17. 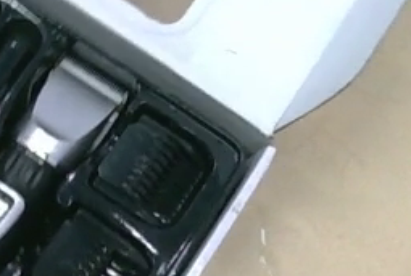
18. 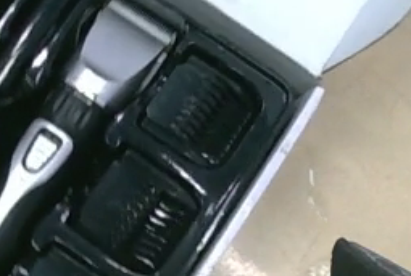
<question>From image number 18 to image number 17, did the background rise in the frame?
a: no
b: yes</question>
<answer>a: no</answer>
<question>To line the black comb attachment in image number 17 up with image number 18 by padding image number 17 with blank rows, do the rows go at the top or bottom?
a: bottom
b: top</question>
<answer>a: bottom</answer>
